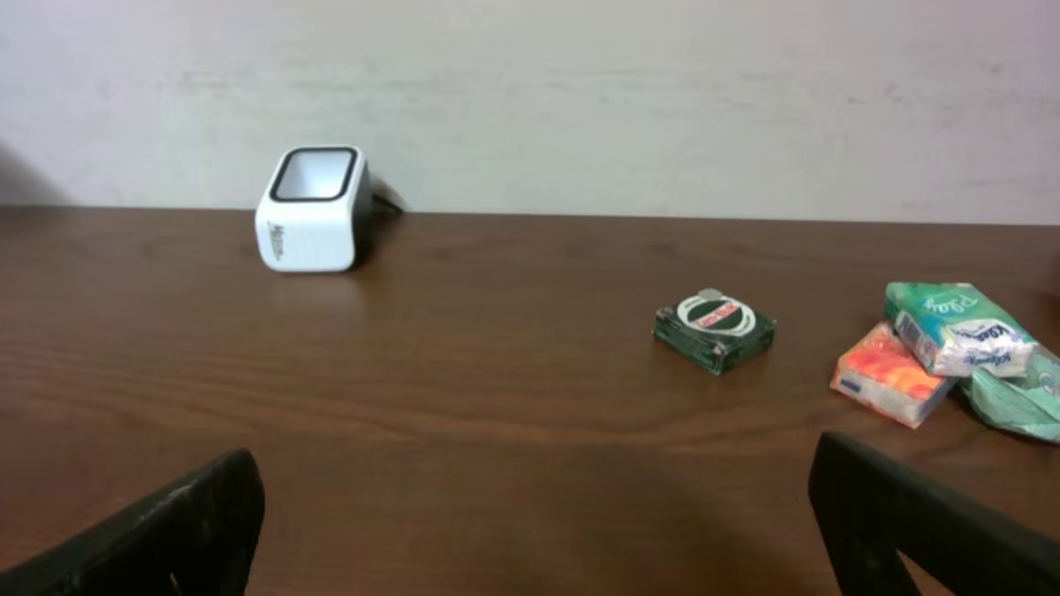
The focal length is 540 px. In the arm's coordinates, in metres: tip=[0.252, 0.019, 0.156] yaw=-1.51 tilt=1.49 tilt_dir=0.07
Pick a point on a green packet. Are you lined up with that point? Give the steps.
Green packet: pixel (1014, 403)
Where the gripper would land if lowered vertically: below the picture
Error right in the picture ≈ 0.287 m
Error up in the picture ≈ 0.182 m
Picture right, in the arm's axes = (cos(yaw), sin(yaw)) = (cos(-1.51), sin(-1.51)) = (0.061, -0.998)
Picture up, in the arm's axes = (-sin(yaw), cos(yaw)) = (0.998, 0.061)
Move = error right * picture right + error up * picture up = 0.287 * (0.061, -0.998) + 0.182 * (0.998, 0.061) = (0.199, -0.275) m
Target = tip + move = (0.252, 0.019) + (0.199, -0.275) = (0.451, -0.256) m
Distance to move = sqrt(0.199^2 + (-0.275)^2) = 0.339 m
Lined up (within 0.02 m)? 0.339 >= 0.02, so no
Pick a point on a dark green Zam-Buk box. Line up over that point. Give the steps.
Dark green Zam-Buk box: pixel (713, 328)
Where the gripper would land if lowered vertically: below the picture
Error right in the picture ≈ 0.130 m
Error up in the picture ≈ 0.260 m
Picture right, in the arm's axes = (cos(yaw), sin(yaw)) = (cos(-1.51), sin(-1.51)) = (0.061, -0.998)
Picture up, in the arm's axes = (-sin(yaw), cos(yaw)) = (0.998, 0.061)
Move = error right * picture right + error up * picture up = 0.130 * (0.061, -0.998) + 0.260 * (0.998, 0.061) = (0.267, -0.114) m
Target = tip + move = (0.252, 0.019) + (0.267, -0.114) = (0.519, -0.095) m
Distance to move = sqrt(0.267^2 + (-0.114)^2) = 0.290 m
Lined up before moving (within 0.02 m)? 0.290 >= 0.02, so no
